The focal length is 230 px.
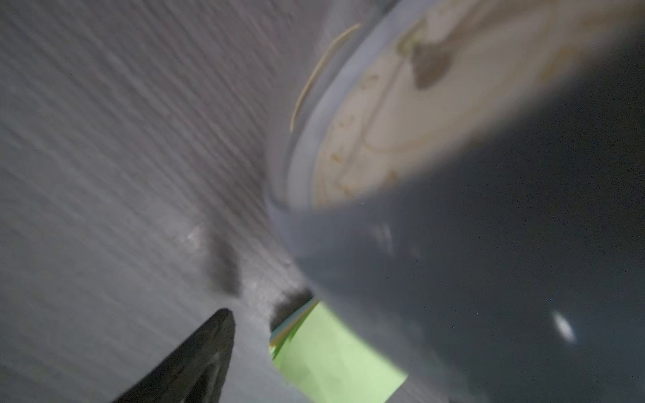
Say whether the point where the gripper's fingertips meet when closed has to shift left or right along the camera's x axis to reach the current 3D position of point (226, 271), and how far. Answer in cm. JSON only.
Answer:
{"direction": "left", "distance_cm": 4.4}

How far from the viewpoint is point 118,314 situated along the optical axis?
9.2cm

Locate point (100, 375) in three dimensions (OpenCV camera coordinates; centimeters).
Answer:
(-9.6, 7.2, 9.5)

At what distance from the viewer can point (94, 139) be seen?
7.6 cm

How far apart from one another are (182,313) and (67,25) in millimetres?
102

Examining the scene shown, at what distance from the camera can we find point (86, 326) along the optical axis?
0.295 feet

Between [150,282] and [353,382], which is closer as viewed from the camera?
[150,282]

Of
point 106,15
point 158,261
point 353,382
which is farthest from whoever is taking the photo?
point 353,382

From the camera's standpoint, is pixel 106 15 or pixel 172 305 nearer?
pixel 106 15

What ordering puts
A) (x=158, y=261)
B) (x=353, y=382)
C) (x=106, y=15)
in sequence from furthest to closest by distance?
1. (x=353, y=382)
2. (x=158, y=261)
3. (x=106, y=15)

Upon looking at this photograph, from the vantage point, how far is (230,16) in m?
0.076

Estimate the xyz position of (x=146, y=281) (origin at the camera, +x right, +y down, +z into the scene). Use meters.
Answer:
(-0.074, 0.033, 0.091)

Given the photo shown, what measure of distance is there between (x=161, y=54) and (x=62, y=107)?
0.035 meters

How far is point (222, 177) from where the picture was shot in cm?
8.8

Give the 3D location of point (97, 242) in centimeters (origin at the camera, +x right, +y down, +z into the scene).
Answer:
(-8.6, 1.7, 8.4)

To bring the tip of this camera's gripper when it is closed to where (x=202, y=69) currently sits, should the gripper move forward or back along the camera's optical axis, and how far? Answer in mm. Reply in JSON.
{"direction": "back", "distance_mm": 18}

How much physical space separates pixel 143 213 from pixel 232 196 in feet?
0.107

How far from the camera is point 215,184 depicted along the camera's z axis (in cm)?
8.8

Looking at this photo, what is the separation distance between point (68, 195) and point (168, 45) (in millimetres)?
60

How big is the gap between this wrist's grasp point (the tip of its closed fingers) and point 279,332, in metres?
0.028

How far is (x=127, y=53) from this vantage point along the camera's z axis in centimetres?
7.3

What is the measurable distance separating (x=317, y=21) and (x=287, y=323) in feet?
0.391

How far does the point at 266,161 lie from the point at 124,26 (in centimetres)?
5.8

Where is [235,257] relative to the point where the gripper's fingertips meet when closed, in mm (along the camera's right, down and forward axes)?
(-40, -25, 2)

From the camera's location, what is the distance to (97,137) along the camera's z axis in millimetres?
76

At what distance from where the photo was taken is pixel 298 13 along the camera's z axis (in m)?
0.079
